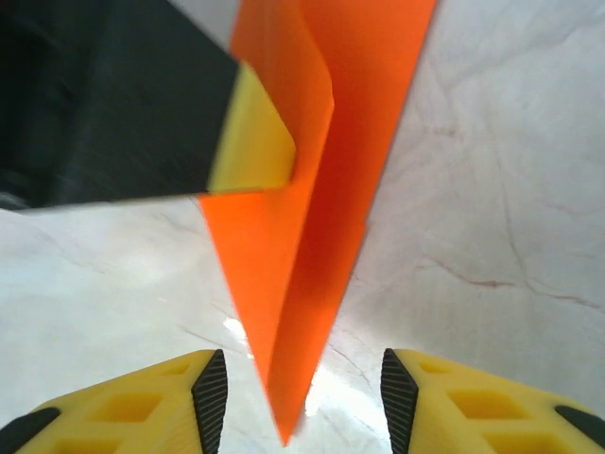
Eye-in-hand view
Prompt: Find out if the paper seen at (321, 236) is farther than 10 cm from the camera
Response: Yes.

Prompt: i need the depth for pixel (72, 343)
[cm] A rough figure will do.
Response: Roughly 22 cm.

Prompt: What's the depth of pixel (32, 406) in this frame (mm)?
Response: 231 mm or so.

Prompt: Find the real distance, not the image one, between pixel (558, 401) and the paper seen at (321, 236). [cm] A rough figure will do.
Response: Just about 10 cm.

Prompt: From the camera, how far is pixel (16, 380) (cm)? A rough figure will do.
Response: 24 cm, roughly.

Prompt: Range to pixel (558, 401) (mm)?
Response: Depth: 63 mm.

